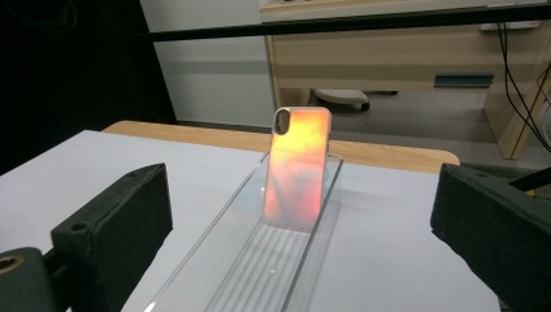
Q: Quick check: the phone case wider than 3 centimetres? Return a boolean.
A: True
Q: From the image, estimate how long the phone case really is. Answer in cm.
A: Approximately 14.1 centimetres
